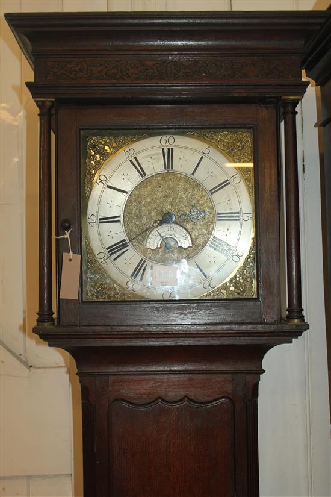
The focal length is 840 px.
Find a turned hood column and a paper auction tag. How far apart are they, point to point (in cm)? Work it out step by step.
Turned hood column: pixel (44, 215), depth: about 141.1 cm
Paper auction tag: pixel (70, 276), depth: about 141.4 cm
Offset in the image plane: about 11.1 cm
Depth offset = 141.4 - 141.1 = 0.3 cm
Distance = sqrt(offset in the image plane^2 + depth offset^2) = sqrt(11.1^2 + 0.3^2) = 11.1 cm
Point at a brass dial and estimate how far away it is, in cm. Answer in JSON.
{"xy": [169, 217], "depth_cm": 143.4}
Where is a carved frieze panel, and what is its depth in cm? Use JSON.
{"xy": [168, 70], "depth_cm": 141.9}
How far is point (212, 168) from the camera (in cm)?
144.3
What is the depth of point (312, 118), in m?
1.724
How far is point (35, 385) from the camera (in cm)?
168.3
